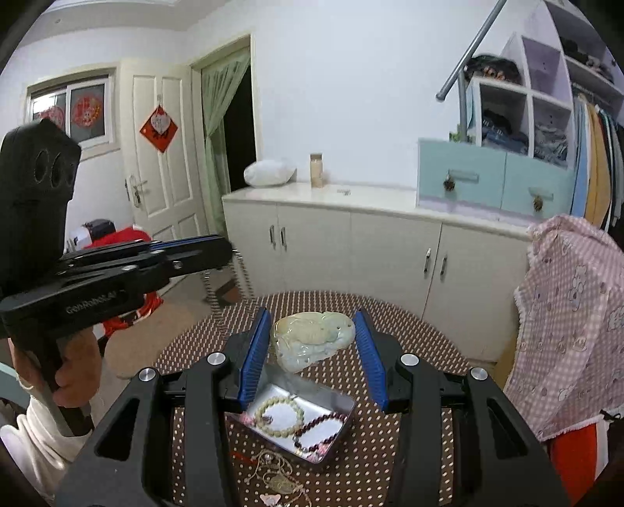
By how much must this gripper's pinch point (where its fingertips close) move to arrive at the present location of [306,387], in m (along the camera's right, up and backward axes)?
(-0.007, -0.133, -0.144)

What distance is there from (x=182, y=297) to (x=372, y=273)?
1.49 m

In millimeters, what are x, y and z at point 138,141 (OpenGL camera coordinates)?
(-1286, 843, -1306)

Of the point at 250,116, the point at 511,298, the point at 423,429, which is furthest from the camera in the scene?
the point at 250,116

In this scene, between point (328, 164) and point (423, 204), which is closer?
point (423, 204)

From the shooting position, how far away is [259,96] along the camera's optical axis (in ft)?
4.71

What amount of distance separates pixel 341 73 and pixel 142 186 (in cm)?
159.1

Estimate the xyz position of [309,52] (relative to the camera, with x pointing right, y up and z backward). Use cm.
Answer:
(-0.9, 128.4, -112.9)

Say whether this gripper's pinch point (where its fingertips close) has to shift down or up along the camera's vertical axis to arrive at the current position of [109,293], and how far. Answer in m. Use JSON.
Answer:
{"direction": "up", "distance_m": 0.021}

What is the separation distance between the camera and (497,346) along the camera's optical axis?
844mm

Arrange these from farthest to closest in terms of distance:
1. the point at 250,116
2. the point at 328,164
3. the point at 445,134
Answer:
the point at 250,116
the point at 328,164
the point at 445,134

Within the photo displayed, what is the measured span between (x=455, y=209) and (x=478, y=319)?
1.645ft

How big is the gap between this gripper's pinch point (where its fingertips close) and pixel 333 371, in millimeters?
270

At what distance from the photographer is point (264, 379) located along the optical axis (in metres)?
0.32

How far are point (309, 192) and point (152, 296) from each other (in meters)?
0.96

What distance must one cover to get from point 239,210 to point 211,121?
4.288 ft

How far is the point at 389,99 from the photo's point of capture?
1.07 m

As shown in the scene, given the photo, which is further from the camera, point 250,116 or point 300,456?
point 250,116

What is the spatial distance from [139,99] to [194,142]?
764 mm

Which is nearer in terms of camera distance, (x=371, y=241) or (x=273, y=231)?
(x=371, y=241)

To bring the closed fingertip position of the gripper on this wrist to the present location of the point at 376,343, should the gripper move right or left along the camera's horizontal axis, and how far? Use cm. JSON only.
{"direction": "right", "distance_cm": 2.4}

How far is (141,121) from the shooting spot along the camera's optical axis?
127.2 cm

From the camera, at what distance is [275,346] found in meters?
0.12

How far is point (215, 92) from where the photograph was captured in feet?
5.74

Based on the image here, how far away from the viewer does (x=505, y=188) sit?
27.49 inches

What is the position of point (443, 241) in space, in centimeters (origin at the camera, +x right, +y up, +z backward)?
(51.1, 4.9, -83.2)

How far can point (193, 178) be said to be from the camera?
1.99m
